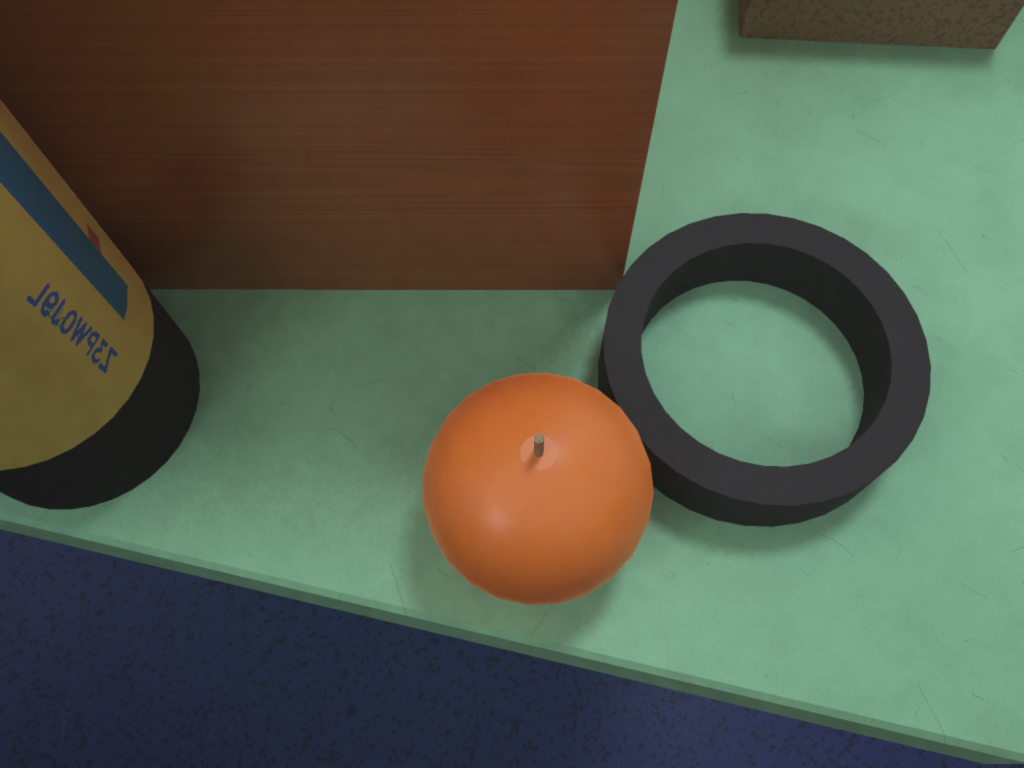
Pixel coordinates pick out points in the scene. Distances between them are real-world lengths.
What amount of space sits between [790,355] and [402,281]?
0.134 metres

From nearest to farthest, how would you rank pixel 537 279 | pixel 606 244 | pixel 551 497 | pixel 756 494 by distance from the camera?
pixel 551 497, pixel 756 494, pixel 606 244, pixel 537 279

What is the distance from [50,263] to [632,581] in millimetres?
179

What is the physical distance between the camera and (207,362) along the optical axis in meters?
0.296

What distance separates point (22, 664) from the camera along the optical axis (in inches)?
44.51

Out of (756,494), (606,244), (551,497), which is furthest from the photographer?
(606,244)

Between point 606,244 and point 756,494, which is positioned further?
point 606,244

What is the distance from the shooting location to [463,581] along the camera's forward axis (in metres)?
0.266

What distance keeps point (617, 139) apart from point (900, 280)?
0.133 meters

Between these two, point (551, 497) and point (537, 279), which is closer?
point (551, 497)

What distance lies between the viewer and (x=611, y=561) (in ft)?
0.742

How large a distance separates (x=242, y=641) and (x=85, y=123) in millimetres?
1023

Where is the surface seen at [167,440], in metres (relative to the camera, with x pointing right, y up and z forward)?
(-0.109, -0.018, 0.276)

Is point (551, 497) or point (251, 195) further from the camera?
point (251, 195)

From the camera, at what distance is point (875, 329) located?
27.7cm

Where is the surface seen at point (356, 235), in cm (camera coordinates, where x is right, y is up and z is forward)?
(-4.9, 4.7, 27.5)

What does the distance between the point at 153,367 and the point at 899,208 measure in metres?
0.259

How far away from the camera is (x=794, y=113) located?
1.099ft

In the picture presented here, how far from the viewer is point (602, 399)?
9.31 inches

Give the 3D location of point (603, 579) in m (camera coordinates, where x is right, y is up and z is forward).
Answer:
(0.024, -0.052, 0.232)

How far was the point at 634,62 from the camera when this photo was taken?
0.207m

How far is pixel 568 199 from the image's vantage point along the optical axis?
10.12 inches

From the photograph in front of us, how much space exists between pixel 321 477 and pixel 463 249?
0.086 meters
